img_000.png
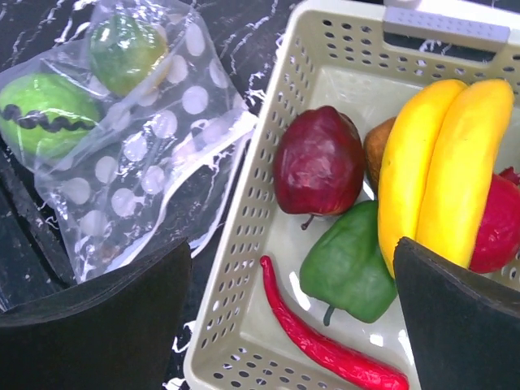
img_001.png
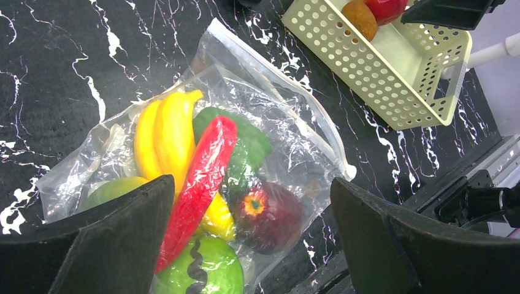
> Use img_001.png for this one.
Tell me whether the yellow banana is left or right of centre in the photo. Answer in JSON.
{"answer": "left"}
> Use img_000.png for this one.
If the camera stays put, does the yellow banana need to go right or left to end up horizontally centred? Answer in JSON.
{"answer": "left"}
